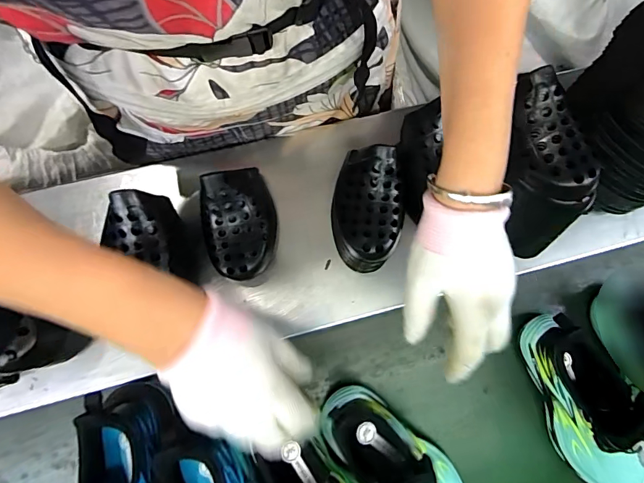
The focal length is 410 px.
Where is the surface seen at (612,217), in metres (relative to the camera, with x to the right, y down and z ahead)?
(0.364, -0.030, 0.473)

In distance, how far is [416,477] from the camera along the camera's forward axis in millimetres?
357

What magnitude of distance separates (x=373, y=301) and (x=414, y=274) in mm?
193

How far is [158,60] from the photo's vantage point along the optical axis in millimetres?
320

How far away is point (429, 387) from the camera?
1.587 ft

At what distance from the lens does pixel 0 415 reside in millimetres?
499

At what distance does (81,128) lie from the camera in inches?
27.91

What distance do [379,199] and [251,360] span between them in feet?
0.669

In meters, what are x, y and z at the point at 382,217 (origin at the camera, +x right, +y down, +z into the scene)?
(0.064, -0.026, 0.417)

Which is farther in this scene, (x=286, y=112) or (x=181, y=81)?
(x=286, y=112)

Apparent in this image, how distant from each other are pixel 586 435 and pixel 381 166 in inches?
13.72

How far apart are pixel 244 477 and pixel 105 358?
0.634 ft

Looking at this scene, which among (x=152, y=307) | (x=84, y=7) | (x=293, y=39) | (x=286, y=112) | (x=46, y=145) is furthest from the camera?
(x=46, y=145)

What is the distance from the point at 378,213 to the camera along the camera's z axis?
41.7 centimetres

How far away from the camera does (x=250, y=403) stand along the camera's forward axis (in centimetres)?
30.7

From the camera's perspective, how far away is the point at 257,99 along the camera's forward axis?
1.192 feet

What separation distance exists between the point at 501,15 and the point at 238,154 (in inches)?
14.41

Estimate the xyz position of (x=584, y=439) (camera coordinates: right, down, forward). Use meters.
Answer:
(0.274, 0.205, 0.417)

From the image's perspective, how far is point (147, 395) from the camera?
1.560 feet

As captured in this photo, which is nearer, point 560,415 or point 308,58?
point 308,58

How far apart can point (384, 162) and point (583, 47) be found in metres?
0.353

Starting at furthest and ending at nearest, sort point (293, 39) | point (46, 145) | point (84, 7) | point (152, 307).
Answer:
point (46, 145), point (293, 39), point (152, 307), point (84, 7)

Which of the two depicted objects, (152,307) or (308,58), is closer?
(152,307)
